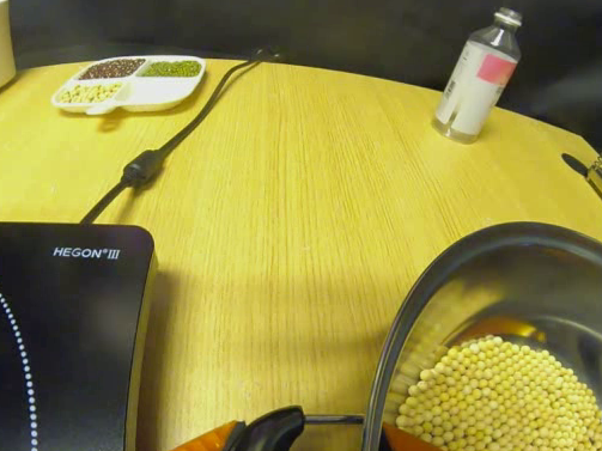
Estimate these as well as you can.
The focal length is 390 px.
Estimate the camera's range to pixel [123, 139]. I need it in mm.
About 312 millimeters.
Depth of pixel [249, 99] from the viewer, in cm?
Somewhere near 39.3 centimeters.
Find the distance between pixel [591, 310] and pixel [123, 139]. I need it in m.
approx 0.394 meters
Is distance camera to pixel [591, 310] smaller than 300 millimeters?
Yes
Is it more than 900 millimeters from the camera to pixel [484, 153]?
No
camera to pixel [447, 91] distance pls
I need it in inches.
Roughly 15.4 inches from the viewpoint.
